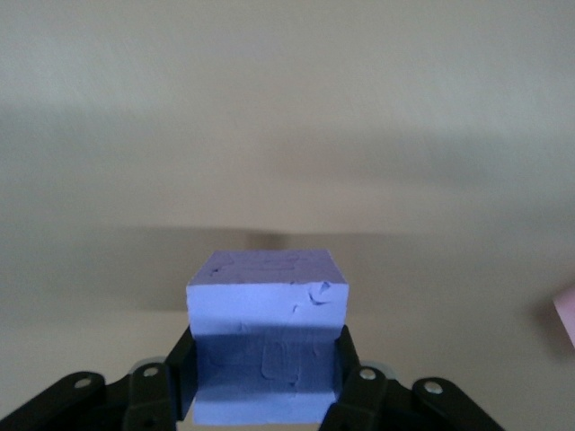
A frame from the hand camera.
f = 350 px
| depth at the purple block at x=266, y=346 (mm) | 136 |
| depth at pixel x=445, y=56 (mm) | 210 |
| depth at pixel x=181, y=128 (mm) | 210 |
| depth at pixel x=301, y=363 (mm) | 138 |
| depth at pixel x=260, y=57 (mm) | 203 |
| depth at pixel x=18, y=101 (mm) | 200 |
